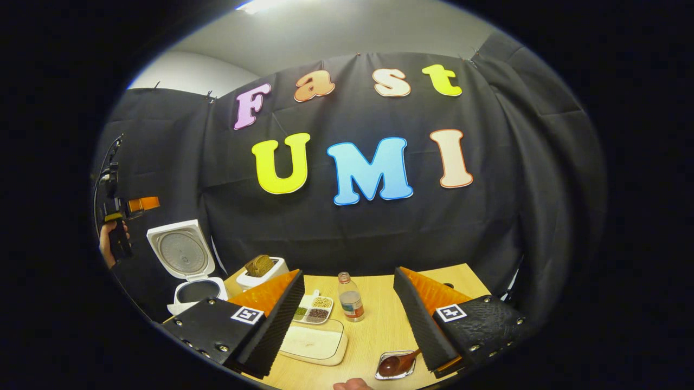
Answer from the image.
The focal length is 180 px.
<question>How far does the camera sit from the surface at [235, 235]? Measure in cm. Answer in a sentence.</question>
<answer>Seen from the camera, the surface at [235, 235] lies at a depth of 83.3 centimeters.</answer>
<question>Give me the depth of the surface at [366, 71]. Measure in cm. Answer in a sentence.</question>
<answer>The distance between the lens and the surface at [366, 71] is 73.6 centimeters.</answer>
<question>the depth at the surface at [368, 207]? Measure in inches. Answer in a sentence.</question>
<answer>From where the picture was taken, the surface at [368, 207] is about 29.9 inches away.</answer>
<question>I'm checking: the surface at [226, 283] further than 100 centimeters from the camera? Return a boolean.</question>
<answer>False</answer>
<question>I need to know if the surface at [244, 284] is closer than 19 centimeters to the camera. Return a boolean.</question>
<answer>False</answer>
